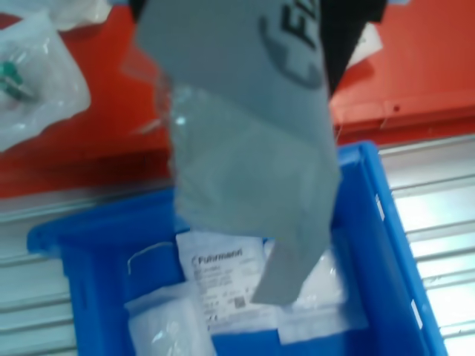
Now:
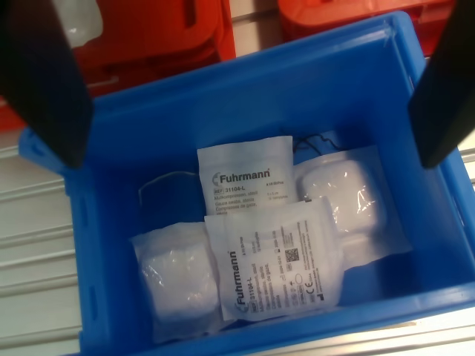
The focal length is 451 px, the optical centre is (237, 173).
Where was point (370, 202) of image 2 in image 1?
[335, 282]
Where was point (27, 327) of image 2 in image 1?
out of view
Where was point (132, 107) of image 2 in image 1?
[136, 212]
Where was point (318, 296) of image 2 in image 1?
out of view
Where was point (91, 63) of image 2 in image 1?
[89, 154]
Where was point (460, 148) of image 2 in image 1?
[413, 229]
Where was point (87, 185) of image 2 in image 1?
[85, 269]
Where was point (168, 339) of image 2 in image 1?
out of view
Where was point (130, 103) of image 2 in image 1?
[135, 209]
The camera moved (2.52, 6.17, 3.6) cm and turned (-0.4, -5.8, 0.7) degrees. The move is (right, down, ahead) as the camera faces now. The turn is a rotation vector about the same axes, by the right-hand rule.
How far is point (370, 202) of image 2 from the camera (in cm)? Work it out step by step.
Same point in image 1: (335, 282)
Lens distortion: small
With the camera's turn undone = (335, 282) rotated by (0.4, 5.8, -0.7) degrees = (385, 280)
Parallax in y = 280 − 202 = 78 px
Pixels from centre = 280 − 173 = 107 px
Depth = (focal length × move down − pixels from centre × move ahead) / parallax = (451 × 6.17 − 107 × 3.6) / 78 = (2782.67 − 385.2) / 78 = 2397.47 / 78 = 30.7 cm
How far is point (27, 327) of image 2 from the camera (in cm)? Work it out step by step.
Same point in image 1: out of view, so can't triangulate
Depth ≈ 35.8 cm
